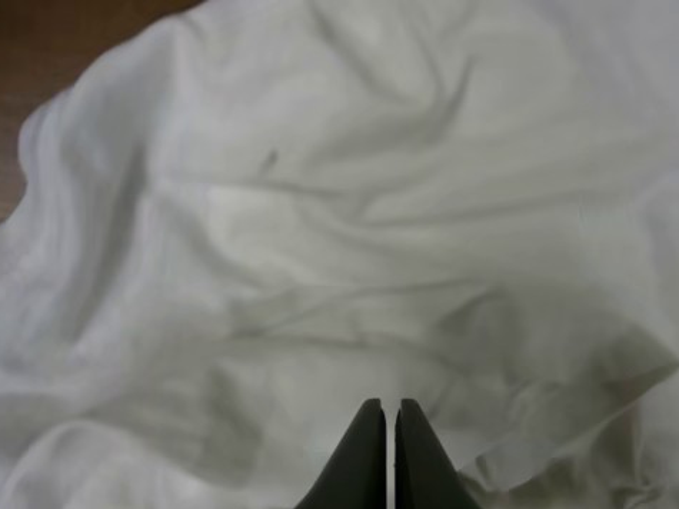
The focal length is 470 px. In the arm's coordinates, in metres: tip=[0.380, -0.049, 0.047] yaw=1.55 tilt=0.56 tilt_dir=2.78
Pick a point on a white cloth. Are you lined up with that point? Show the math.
White cloth: at (389, 199)
Spot straight below the gripper: (355, 372)
Error right in the picture ≈ 0.011 m
Error up in the picture ≈ 0.057 m
Picture right, in the arm's axes = (cos(yaw), sin(yaw)) = (cos(1.55), sin(1.55)) = (0.021, 1.000)
Picture up, in the arm's axes = (-sin(yaw), cos(yaw)) = (-1.000, 0.021)
Move = error right × picture right + error up × picture up = 0.011 × (0.021, 1.000) + 0.057 × (-1.000, 0.021) = (-0.057, 0.012) m
Goal = tip + move = (0.380, -0.049) + (-0.057, 0.012) = (0.323, -0.037) m
Distance to move = √((-0.057)² + 0.012²) = 0.058 m
Lined up (within 0.02 m)? 0.058 ≥ 0.02, so no
